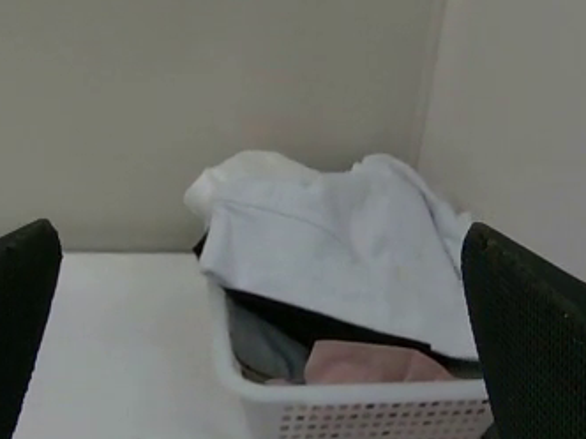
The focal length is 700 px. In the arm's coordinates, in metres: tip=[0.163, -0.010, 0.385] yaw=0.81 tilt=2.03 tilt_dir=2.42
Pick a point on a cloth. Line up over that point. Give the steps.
Cloth: pixel (338, 364)
Spot straight below the gripper: below the image
Offset right in the image ≈ 0.063 m
Offset up in the image ≈ 0.288 m
Image right, in the arm's axes = (cos(yaw), sin(yaw)) = (cos(0.81), sin(0.81)) = (0.689, 0.724)
Image up, in the arm's axes = (-sin(yaw), cos(yaw)) = (-0.724, 0.689)
Move = offset right × image right + offset up × image up = 0.063 × (0.689, 0.724) + 0.288 × (-0.724, 0.689) = (-0.165, 0.244) m
Target = tip + move = (0.163, -0.010) + (-0.165, 0.244) = (-0.002, 0.234) m
Distance to move = √((-0.165)² + 0.244²) = 0.295 m
Lined up before the move (within 0.02 m)? 0.295 ≥ 0.02, so no
